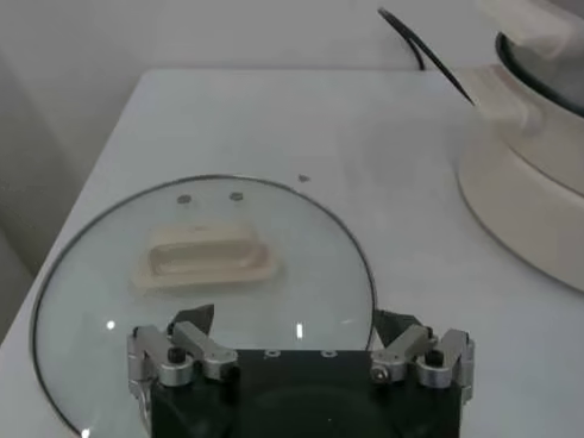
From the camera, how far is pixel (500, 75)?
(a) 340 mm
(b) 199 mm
(a)
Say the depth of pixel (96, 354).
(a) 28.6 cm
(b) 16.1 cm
(a)
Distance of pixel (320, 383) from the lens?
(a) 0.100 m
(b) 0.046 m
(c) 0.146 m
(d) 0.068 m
(c)
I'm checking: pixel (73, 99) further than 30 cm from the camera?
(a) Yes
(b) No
(a)
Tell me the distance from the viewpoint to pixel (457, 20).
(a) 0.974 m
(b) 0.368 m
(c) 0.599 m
(c)
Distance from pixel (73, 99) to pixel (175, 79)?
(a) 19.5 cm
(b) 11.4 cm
(a)
